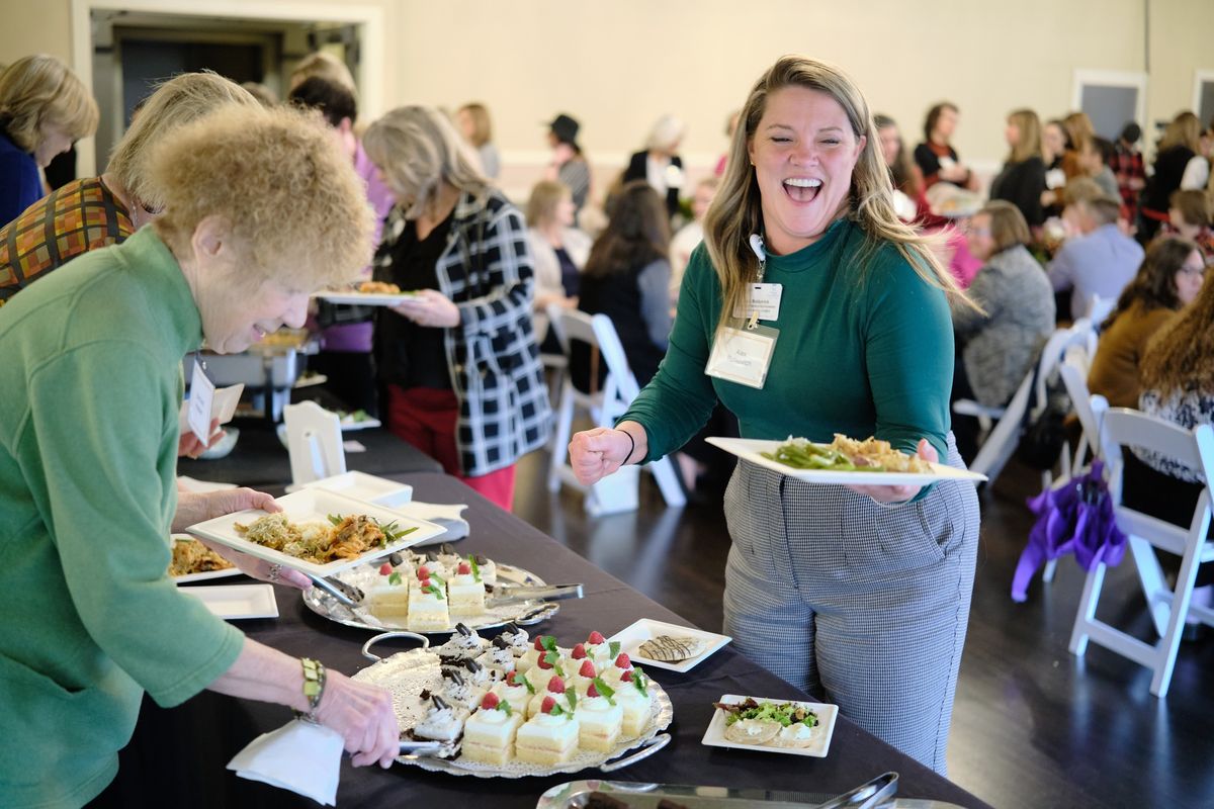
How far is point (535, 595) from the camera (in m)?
1.944
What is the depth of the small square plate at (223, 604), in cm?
195.5
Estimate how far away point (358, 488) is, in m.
2.424
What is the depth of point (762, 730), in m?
1.483
